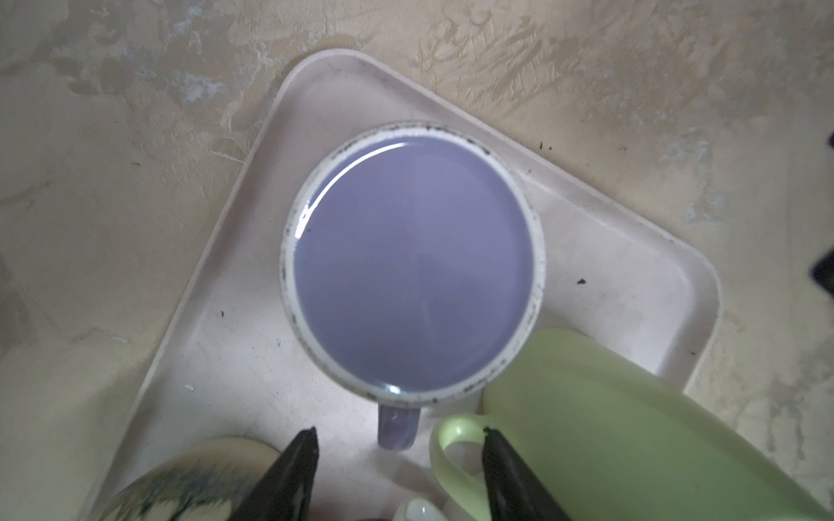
Operator: A person faces the camera. To push the green mug @ (627, 451) toward the purple mug @ (412, 245), which way should they slide it, their left or right?
Robot: Right
Operator: After turning the picture upside down, would the purple mug @ (412, 245) end up nearer the bottom edge than the green mug @ (627, 451)?
Robot: Yes
Operator: From the camera's perspective, should a hand pushing the green mug @ (627, 451) sideways toward the gripper start on its left or right side?
Robot: Right
